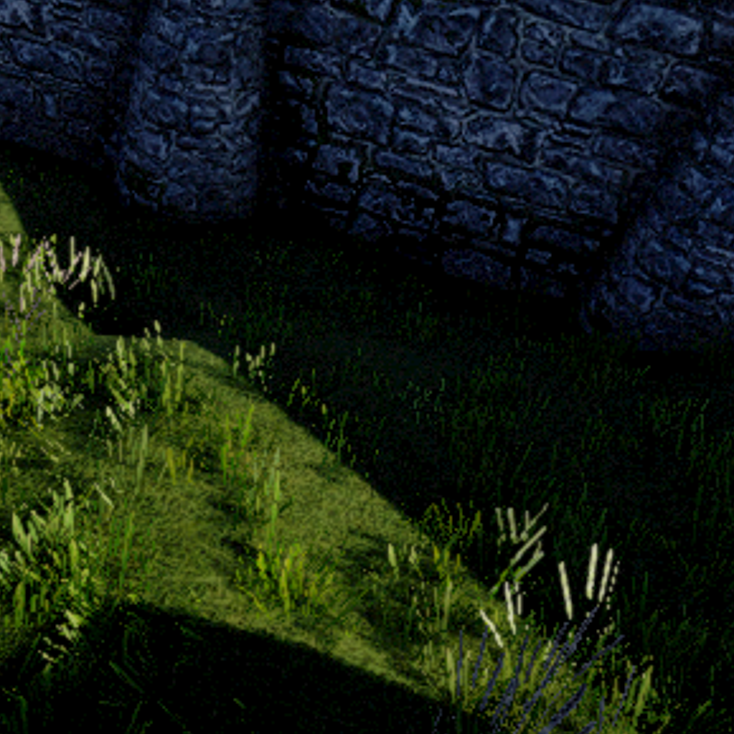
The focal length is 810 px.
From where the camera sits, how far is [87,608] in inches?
200

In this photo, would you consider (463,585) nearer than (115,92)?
Yes

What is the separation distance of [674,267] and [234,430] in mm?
6978

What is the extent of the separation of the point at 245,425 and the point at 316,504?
4.02 feet

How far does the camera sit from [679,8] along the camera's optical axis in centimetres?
1079

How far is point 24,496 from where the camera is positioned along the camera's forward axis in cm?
558

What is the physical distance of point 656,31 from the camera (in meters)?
11.0

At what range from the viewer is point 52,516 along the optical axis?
559cm

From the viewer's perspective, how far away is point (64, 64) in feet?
44.4

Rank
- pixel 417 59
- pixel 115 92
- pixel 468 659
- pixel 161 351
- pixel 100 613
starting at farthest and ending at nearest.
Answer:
pixel 115 92
pixel 417 59
pixel 161 351
pixel 468 659
pixel 100 613

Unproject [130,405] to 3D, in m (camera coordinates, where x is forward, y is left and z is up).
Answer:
(7.06, 2.07, -0.32)

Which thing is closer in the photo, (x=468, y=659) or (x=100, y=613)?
(x=100, y=613)

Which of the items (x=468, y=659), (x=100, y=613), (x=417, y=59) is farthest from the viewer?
(x=417, y=59)

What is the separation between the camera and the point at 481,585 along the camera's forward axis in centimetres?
654

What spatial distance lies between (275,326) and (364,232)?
4101mm

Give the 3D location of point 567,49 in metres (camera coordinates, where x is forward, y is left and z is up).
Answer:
(11.44, -2.85, 4.55)

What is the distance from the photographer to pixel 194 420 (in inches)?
296

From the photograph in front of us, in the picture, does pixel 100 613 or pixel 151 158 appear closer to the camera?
pixel 100 613

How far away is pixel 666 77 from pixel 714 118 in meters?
0.93

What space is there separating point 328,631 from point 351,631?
0.57 ft

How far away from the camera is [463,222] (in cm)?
1342

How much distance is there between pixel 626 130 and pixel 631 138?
0.14 m

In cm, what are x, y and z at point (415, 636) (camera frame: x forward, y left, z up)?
(560, -31, -180)
